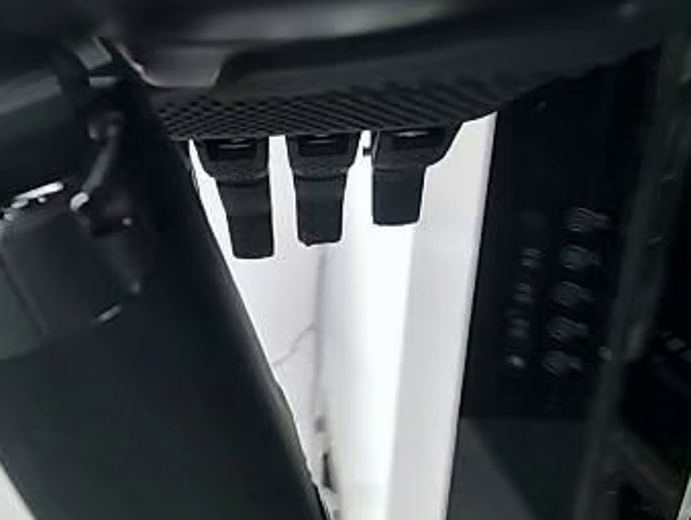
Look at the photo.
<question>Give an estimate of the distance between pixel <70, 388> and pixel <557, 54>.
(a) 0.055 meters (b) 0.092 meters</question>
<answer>a</answer>
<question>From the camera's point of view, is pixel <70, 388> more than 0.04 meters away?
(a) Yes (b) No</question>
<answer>a</answer>
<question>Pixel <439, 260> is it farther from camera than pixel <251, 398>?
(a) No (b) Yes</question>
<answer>b</answer>
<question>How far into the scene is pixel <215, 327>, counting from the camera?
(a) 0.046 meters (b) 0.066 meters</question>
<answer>b</answer>
